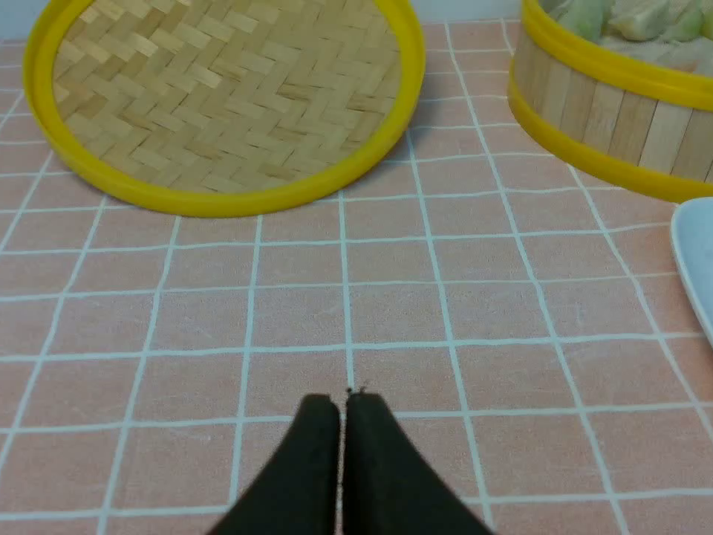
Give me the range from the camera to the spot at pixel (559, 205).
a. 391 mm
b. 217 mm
a.
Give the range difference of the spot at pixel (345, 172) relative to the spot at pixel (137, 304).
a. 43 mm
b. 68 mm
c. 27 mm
b.
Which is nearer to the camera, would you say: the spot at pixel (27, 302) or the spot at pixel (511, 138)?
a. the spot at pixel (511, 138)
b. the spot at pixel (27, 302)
b.
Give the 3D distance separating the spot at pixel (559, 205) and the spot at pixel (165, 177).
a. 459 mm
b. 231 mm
b.
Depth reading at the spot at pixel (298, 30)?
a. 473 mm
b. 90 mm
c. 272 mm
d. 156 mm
a.
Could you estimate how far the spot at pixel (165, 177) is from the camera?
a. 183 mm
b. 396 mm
b.
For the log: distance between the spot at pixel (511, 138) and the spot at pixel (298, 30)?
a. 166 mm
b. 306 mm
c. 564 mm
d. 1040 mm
a.
